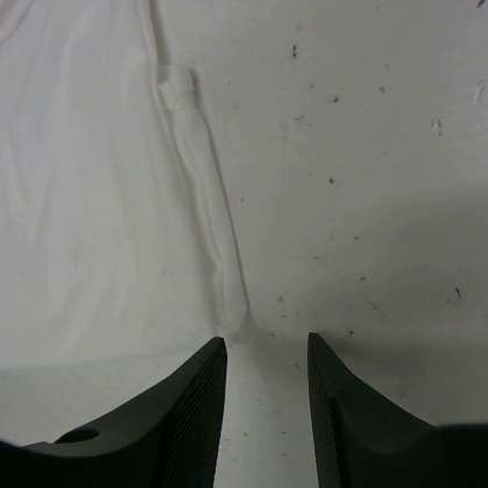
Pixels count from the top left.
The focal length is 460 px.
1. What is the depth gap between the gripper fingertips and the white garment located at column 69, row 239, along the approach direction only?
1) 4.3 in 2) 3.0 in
2) 3.0 in
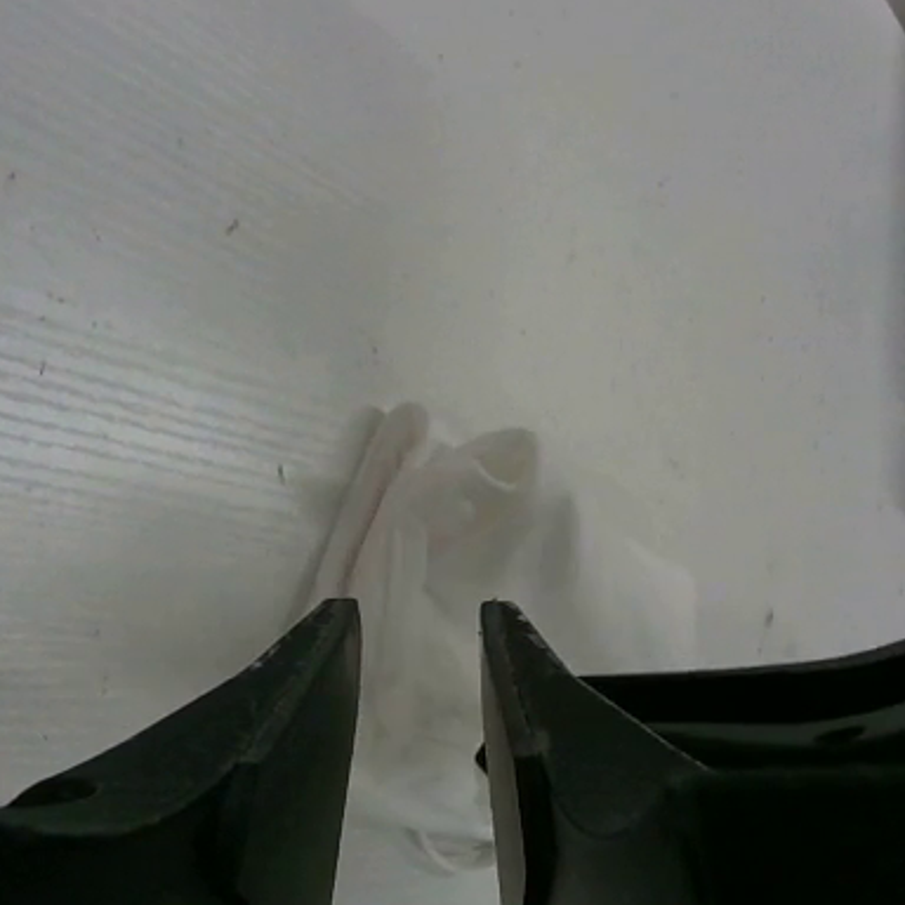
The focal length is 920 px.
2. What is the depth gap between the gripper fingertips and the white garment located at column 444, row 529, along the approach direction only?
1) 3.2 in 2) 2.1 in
1) 3.2 in
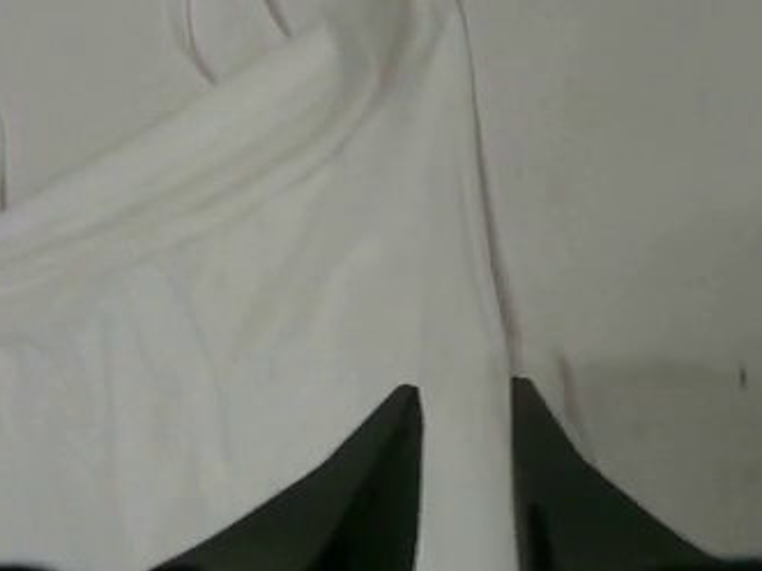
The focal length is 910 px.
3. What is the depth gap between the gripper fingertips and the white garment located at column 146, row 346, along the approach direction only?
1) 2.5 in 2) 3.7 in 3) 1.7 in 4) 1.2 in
2) 3.7 in
